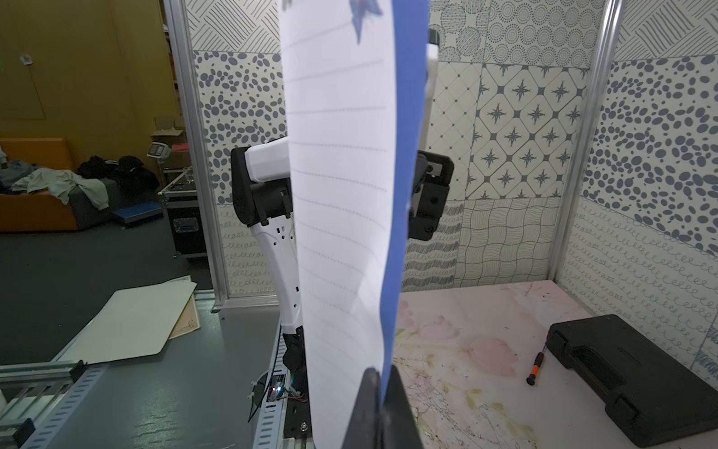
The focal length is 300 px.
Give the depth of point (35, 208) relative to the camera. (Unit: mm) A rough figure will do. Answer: about 2976 mm
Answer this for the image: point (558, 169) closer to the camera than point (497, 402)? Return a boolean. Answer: false
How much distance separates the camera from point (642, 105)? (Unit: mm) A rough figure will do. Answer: about 654 mm
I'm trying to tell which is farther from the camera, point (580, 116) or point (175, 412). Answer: point (580, 116)
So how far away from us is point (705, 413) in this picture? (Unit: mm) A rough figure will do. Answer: about 495 mm
